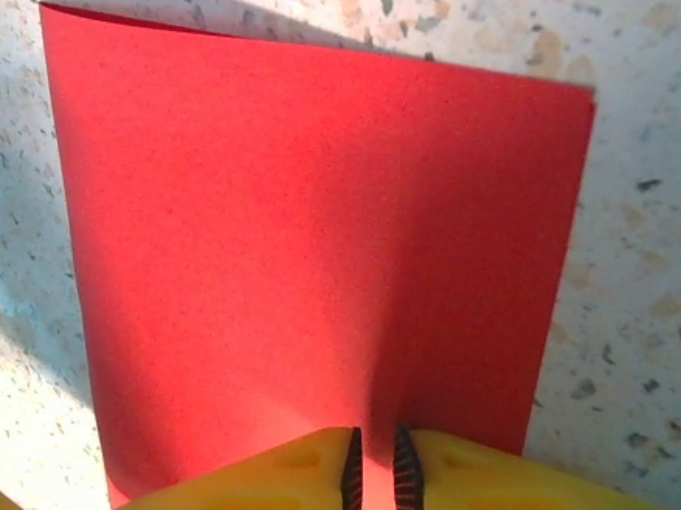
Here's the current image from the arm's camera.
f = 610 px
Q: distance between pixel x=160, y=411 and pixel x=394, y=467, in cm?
roughly 6.5 cm
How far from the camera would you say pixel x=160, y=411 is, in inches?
roughly 5.3 in
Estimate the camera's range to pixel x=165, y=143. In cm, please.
roughly 9.8 cm
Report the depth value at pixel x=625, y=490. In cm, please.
roughly 7.2 cm
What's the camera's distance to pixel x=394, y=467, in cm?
roughly 8.8 cm
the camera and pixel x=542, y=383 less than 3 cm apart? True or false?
false
